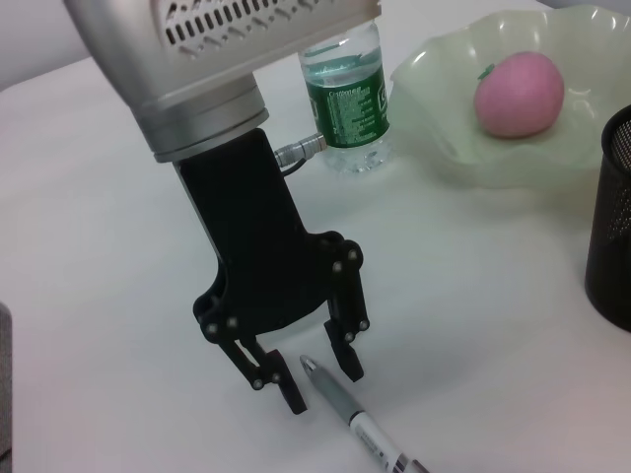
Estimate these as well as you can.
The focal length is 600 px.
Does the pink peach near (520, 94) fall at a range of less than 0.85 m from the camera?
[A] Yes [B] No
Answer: [A] Yes
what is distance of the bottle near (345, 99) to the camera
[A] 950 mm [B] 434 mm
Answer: [B] 434 mm
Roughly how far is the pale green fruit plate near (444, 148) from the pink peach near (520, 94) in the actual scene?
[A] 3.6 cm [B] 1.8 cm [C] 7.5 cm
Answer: [C] 7.5 cm
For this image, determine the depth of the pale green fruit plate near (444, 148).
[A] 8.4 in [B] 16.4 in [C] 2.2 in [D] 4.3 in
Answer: [B] 16.4 in
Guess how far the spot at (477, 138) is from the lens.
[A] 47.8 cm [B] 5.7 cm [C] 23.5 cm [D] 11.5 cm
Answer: [A] 47.8 cm
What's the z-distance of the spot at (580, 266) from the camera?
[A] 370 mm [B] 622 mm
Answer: [A] 370 mm
